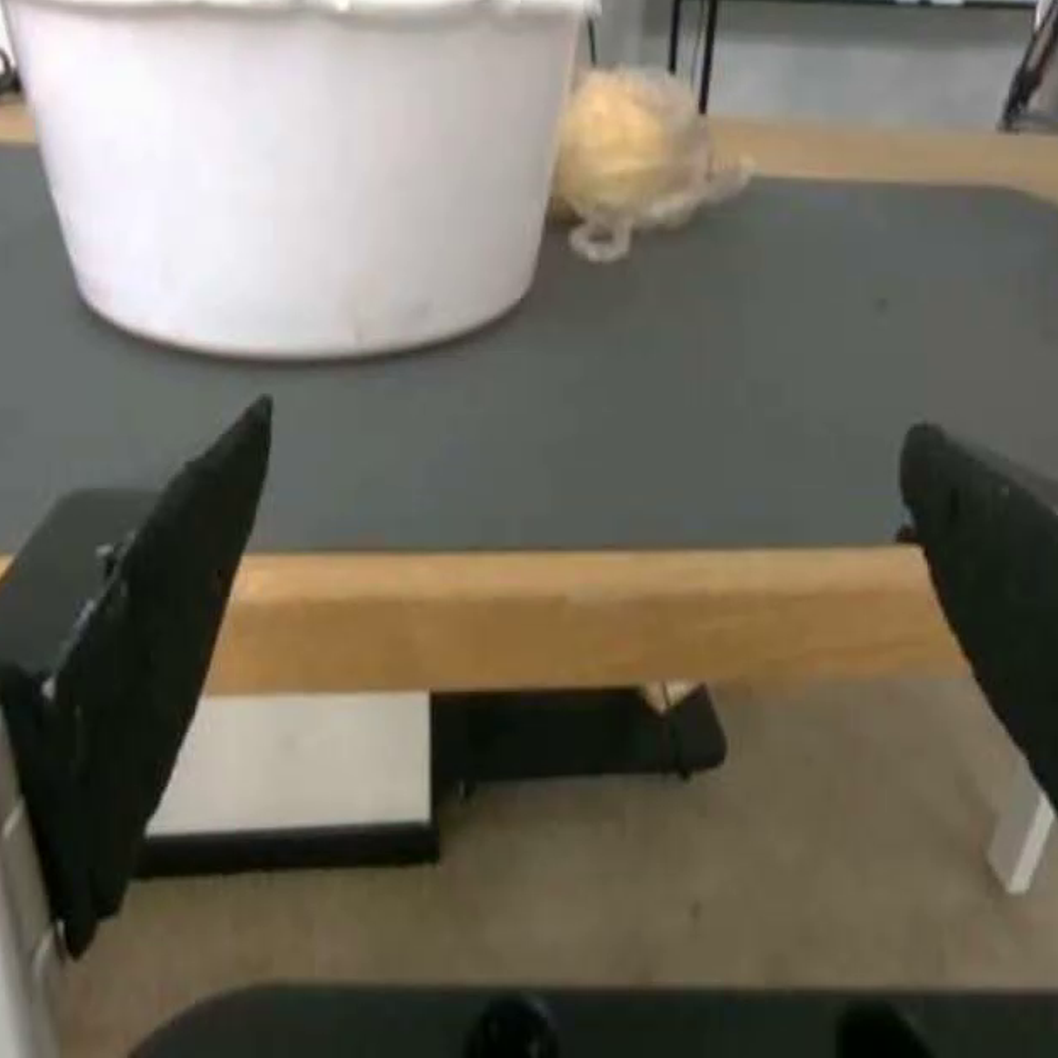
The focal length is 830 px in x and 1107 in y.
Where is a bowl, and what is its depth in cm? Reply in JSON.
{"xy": [300, 160], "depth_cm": 25.7}
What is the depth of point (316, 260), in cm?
27.2
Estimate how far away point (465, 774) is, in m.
1.19
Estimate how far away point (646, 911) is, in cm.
109.2
